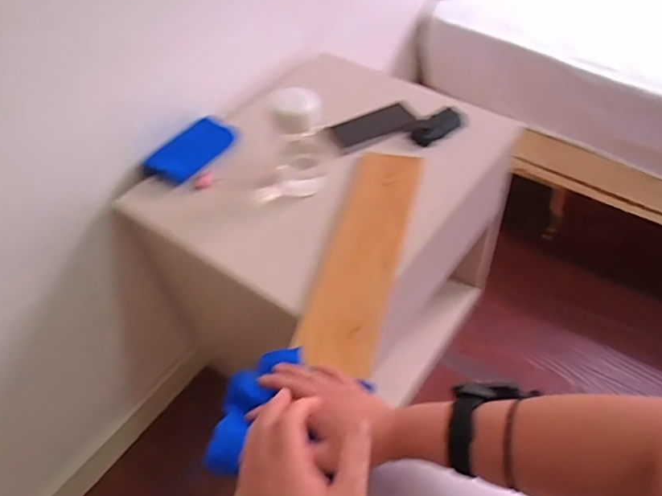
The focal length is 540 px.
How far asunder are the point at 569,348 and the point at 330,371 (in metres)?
0.84

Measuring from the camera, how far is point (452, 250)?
46.16 inches

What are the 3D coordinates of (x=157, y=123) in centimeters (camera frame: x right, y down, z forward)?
(-41.1, -29.6, 130.1)

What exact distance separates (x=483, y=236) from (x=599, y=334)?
0.42 m

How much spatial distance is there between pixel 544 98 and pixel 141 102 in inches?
38.88

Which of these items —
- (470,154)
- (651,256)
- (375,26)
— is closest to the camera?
(470,154)

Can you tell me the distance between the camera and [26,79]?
44.23 inches

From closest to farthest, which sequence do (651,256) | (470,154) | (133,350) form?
(470,154) → (133,350) → (651,256)

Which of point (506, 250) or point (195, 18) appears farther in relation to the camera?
point (506, 250)

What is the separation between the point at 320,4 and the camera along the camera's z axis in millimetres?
1321

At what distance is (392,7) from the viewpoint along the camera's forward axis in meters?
1.37

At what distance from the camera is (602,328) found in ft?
4.26

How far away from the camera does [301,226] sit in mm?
806

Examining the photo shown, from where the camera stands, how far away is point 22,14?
3.590 ft

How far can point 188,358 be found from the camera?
1181 millimetres

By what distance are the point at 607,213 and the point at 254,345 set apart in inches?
34.76

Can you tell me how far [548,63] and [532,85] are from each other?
0.245ft

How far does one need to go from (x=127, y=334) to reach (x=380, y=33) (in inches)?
37.99

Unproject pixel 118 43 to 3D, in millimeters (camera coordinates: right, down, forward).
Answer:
(-459, -445, 1195)

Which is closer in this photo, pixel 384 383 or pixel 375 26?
pixel 384 383

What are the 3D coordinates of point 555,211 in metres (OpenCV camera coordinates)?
(0.575, -0.095, 1.339)

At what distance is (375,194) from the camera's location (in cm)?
83.3

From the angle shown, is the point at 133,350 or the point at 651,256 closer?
the point at 133,350
